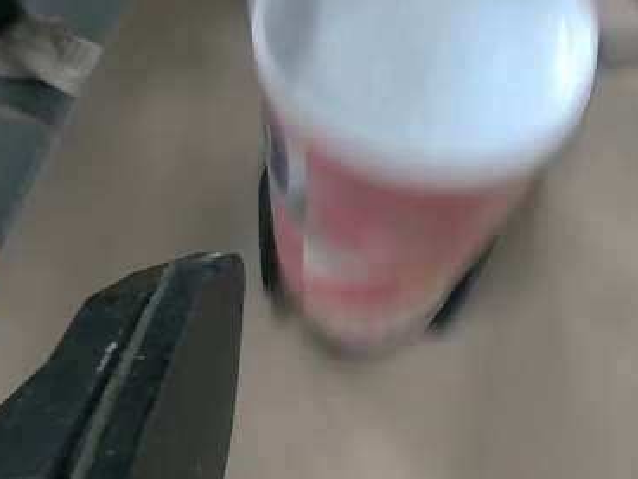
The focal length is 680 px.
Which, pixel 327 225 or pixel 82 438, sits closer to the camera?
pixel 82 438

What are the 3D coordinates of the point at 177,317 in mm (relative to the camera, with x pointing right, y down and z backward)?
(-15, 8, -74)

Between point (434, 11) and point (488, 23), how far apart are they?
0.011 meters

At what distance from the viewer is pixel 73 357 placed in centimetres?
6.9

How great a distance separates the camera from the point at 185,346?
7.3 cm

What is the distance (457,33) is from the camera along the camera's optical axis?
125 mm

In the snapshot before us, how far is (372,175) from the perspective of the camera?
4.72 inches

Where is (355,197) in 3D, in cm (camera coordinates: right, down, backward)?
(0.7, -0.8, -13.1)

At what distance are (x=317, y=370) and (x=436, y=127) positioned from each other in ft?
0.498

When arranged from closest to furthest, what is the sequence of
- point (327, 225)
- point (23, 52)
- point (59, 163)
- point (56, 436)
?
point (56, 436) → point (327, 225) → point (59, 163) → point (23, 52)

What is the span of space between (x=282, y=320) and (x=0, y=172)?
27.2 centimetres

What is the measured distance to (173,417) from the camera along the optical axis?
0.069 meters

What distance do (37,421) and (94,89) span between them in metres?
0.262

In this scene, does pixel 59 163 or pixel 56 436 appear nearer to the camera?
pixel 56 436

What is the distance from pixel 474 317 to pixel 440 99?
0.159m

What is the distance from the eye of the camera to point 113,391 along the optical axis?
65mm

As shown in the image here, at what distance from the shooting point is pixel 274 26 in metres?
0.117

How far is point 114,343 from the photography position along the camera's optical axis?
71mm

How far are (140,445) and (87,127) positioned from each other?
253 millimetres

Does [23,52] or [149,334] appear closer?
[149,334]

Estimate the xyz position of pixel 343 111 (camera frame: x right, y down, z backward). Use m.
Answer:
(0.004, -0.022, -0.116)

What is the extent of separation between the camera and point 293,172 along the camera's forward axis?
13.8 cm

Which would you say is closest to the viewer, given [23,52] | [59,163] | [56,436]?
[56,436]
